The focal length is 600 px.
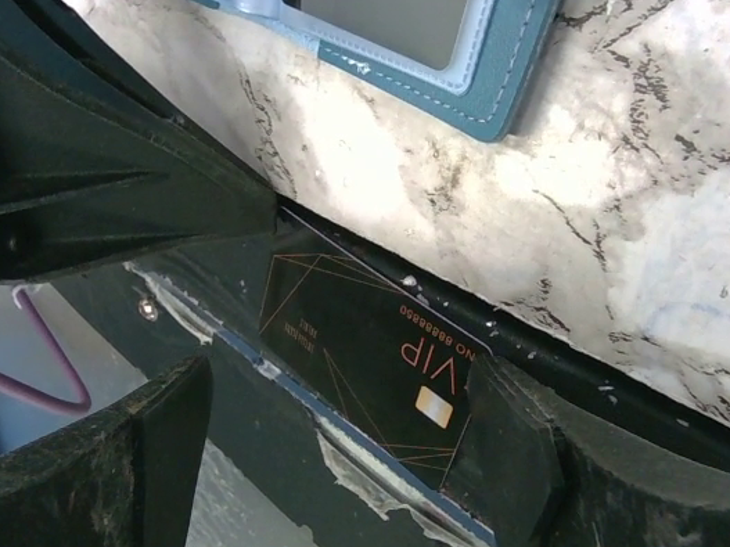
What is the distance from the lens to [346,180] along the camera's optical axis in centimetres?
16.4

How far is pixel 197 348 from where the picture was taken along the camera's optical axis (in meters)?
0.246

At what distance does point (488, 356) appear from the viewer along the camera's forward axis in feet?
0.468

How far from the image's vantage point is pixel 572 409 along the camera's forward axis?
104 mm

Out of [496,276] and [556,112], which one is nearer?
[556,112]

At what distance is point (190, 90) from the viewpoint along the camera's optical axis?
206 millimetres

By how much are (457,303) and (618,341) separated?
41mm

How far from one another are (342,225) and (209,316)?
92mm

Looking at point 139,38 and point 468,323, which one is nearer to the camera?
point 468,323

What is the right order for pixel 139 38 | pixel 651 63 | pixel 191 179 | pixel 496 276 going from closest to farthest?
1. pixel 651 63
2. pixel 496 276
3. pixel 191 179
4. pixel 139 38

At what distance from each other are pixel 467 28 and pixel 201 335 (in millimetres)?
166

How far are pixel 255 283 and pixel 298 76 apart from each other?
75mm

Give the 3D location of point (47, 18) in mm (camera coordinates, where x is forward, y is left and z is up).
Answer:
(150, 79, 63)

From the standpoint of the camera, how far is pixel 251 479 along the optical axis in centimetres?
24.7

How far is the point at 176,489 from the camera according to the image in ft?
0.393

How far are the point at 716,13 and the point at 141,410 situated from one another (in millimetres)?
115

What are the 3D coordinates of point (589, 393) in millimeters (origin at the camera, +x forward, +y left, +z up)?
(131, -49, -27)

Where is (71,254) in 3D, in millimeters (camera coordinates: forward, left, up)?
(170, 83, 5)

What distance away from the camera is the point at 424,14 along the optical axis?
12.3 cm

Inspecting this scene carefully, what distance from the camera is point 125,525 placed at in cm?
9.4

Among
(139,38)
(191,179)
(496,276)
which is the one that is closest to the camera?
(496,276)

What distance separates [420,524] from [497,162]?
0.109 meters

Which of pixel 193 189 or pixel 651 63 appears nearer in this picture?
pixel 651 63
